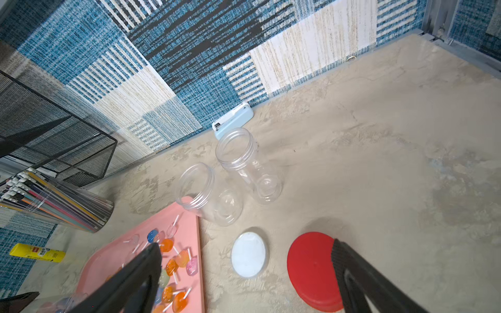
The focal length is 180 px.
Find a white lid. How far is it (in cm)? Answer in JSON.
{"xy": [248, 254], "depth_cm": 24.7}
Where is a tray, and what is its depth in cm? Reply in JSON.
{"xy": [108, 260], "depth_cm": 38.0}
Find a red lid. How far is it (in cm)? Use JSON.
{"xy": [312, 268], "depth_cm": 18.9}
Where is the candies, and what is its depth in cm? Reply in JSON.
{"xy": [166, 245], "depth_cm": 32.5}
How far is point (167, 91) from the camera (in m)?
0.455
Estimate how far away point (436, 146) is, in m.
0.225
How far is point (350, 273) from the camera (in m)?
0.082
